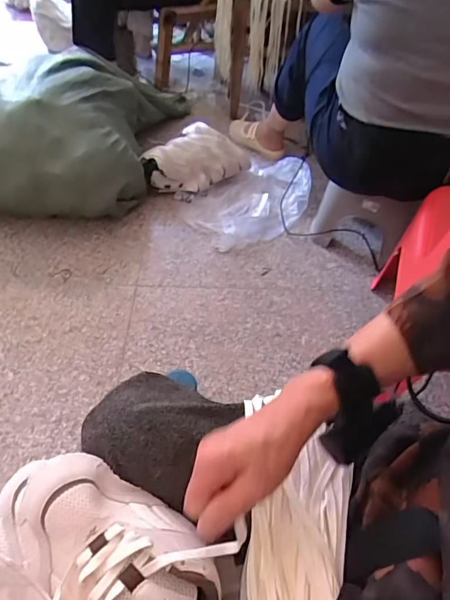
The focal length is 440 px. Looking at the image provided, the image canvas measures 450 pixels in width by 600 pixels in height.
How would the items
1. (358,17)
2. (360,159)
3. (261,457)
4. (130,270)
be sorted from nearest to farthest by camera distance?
(261,457)
(358,17)
(360,159)
(130,270)

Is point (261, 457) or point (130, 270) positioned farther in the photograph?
point (130, 270)

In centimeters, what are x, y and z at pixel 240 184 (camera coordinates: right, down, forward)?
(4.9, -36.6, 139.7)

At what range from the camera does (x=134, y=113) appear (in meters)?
1.383

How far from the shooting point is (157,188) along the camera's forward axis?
1.360m

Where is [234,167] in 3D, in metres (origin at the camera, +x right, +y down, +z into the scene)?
(0.031, -0.425, 1.420)

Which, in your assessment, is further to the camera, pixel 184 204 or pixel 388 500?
pixel 184 204

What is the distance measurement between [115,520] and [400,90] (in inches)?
35.03

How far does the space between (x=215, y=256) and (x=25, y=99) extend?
1.955 ft

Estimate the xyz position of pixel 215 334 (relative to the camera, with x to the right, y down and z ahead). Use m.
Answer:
(-0.022, 0.084, 1.055)

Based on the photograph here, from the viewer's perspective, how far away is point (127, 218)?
130.9 cm

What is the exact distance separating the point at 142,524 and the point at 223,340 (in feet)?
2.207

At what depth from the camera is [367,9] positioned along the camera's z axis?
33.84 inches

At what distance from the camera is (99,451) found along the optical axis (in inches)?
16.68

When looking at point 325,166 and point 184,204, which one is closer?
point 325,166

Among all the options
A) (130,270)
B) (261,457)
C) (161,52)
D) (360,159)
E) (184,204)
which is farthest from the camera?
(161,52)

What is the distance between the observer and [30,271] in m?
1.169

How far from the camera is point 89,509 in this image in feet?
1.224

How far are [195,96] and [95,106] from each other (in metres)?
0.763

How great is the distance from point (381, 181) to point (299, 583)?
2.904ft

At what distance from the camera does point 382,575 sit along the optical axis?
0.987 feet

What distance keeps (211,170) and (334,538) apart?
1191 mm

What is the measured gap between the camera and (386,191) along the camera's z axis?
104.7 cm
